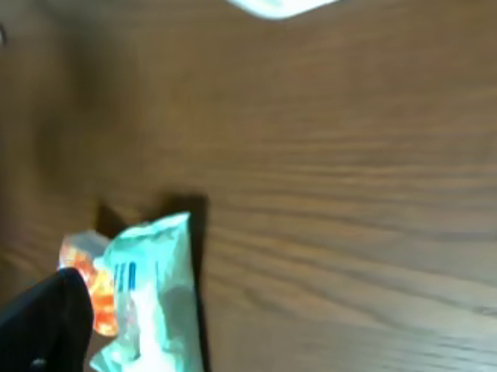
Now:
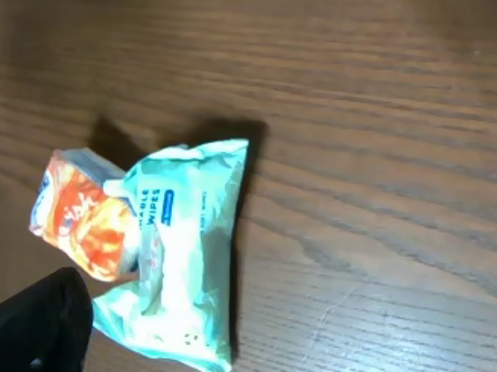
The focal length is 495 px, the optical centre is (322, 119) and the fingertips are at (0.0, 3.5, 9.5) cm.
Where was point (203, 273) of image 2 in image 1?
[166, 324]
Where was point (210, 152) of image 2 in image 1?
[161, 227]
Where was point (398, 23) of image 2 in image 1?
[285, 102]
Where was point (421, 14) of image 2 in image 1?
[300, 92]
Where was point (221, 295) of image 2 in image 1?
[188, 339]
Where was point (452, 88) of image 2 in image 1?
[330, 152]
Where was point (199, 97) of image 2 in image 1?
[161, 180]
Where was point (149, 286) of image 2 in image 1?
[129, 338]
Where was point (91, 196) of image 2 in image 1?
[89, 271]
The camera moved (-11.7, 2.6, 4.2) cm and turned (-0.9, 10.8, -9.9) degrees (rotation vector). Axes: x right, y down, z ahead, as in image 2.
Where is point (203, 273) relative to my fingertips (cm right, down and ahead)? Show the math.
Match in image 1: (166, 324)
Lens distortion: small
Without the rotation = (166, 324) rotated by (0.9, -10.8, 9.9) degrees = (21, 292)
Parallax in x = 21 - 203 = -182 px
Pixels from centre = 21 - 322 = -301 px
Depth = (focal length * move right - pixels from centre * move ahead) / parallax = (495 * (-11.7) - (-301) * 4.2) / (-182) = (-5791.5 - (-1264.2)) / (-182) = -4527.3 / (-182) = 24.9 cm
Right of the camera = (x - centre x) * depth / focal length = (203 - 322) * 24.9 / 495 = -6.0 cm
Down from the camera = (y - centre y) * depth / focal length = (273 - 119) * 24.9 / 495 = 7.7 cm
Offset = (right, down, depth) - fingertips = (-6.0, 7.7, 24.9) - (0.0, 3.5, 9.5) = (-6.0, 4.2, 15.4) cm
Between the fingers? no
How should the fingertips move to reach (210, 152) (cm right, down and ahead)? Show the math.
Match in image 1: (161, 227)
Lens distortion: small
Without the rotation = (161, 227) rotated by (0.9, -10.8, 9.9) degrees = (33, 188)
Parallax in x = 33 - 210 = -177 px
Pixels from centre = 33 - 322 = -289 px
Depth = (focal length * move right - pixels from centre * move ahead) / parallax = (495 * (-11.7) - (-289) * 4.2) / (-177) = (-5791.5 - (-1213.8)) / (-177) = -4577.7 / (-177) = 25.9 cm
Right of the camera = (x - centre x) * depth / focal length = (210 - 322) * 25.9 / 495 = -5.9 cm
Down from the camera = (y - centre y) * depth / focal length = (152 - 119) * 25.9 / 495 = 1.7 cm
Offset = (right, down, depth) - fingertips = (-5.9, 1.7, 25.9) - (0.0, 3.5, 9.5) = (-5.9, -1.8, 16.4) cm
Between the fingers? no
